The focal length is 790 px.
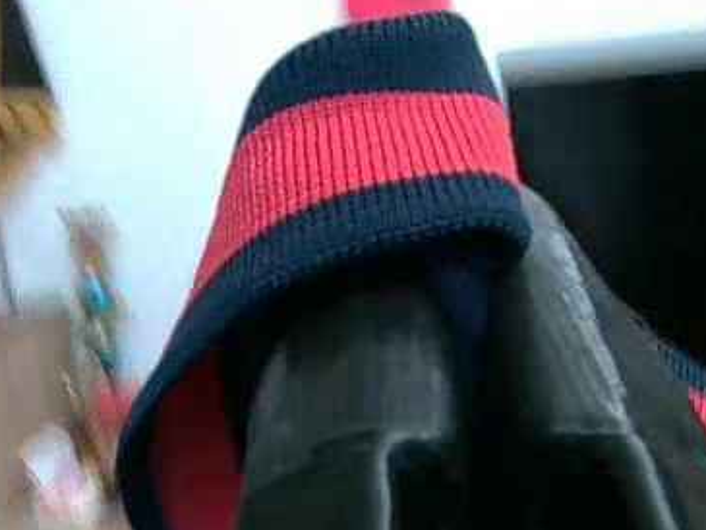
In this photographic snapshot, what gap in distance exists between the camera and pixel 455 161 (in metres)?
0.06

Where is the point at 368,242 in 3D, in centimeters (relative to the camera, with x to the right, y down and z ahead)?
(0.1, -0.2, 5.9)

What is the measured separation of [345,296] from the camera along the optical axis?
0.06m

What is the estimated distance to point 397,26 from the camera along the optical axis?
0.07m

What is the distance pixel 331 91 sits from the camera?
0.231 ft

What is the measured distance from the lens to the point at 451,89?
0.07 metres

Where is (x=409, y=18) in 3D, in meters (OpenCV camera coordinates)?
(0.005, -0.024, 0.075)

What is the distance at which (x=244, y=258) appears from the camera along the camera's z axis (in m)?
0.06

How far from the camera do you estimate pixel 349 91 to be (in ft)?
0.23

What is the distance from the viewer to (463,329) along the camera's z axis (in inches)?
2.48

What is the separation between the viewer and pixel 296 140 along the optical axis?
2.68 inches
